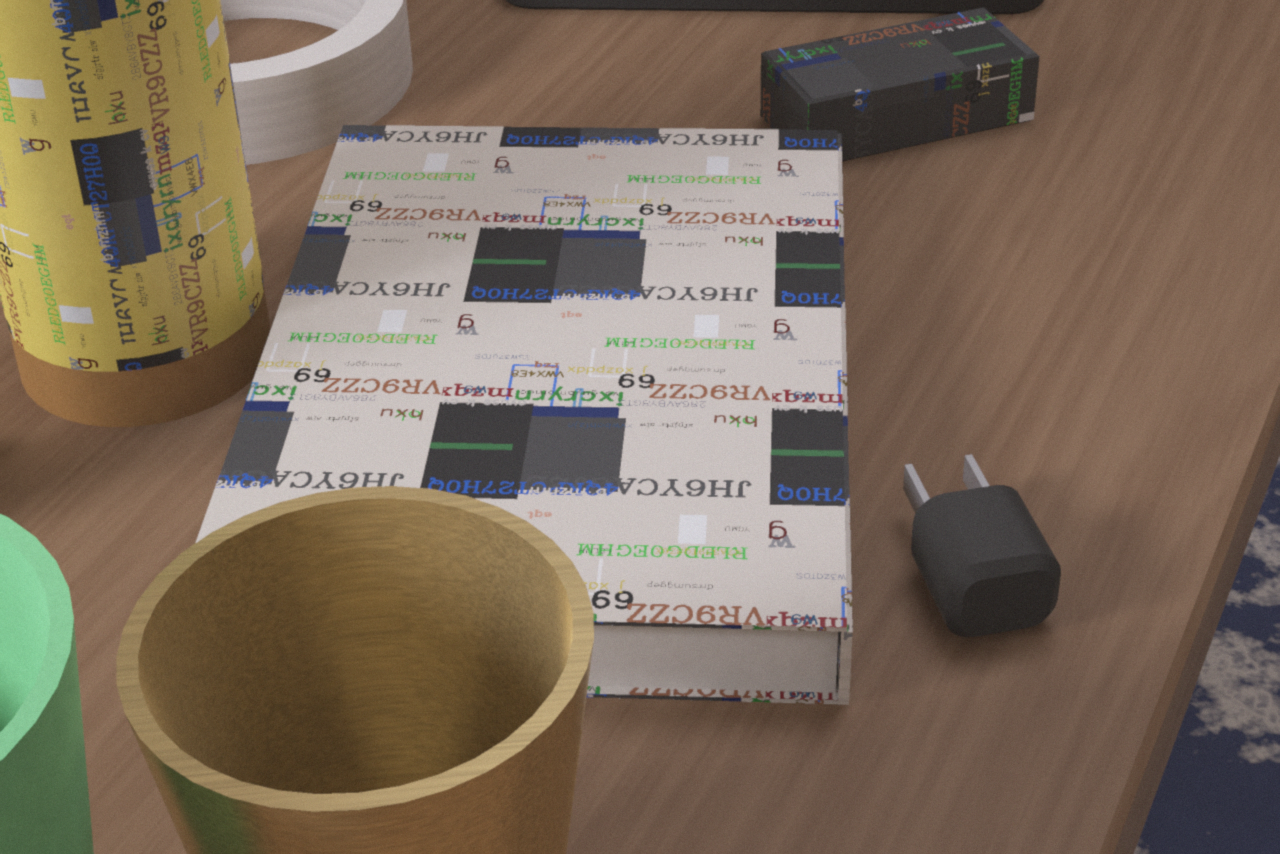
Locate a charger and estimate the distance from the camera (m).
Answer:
(982,555), 0.400 m

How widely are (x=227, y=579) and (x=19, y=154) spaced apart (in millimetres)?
147

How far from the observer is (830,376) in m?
0.446

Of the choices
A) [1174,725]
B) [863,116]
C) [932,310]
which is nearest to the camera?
[1174,725]

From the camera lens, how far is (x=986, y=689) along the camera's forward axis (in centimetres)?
39.9

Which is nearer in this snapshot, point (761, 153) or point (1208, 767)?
point (761, 153)

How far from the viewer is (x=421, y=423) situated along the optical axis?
437 mm

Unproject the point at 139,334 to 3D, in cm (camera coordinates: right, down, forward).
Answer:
(-10.6, -2.0, 45.6)

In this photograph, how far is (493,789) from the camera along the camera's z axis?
285 millimetres

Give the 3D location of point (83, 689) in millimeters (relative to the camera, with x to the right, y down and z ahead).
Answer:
(-105, 49, 405)

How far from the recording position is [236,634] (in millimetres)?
327

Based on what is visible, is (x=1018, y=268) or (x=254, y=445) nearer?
(x=254, y=445)

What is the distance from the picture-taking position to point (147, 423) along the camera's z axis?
1.543 feet

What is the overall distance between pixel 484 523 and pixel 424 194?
0.200m

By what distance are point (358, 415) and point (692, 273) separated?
0.086 metres

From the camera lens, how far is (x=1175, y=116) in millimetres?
569

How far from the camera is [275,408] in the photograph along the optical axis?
44.2 cm

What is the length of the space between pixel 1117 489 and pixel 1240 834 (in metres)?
1.023
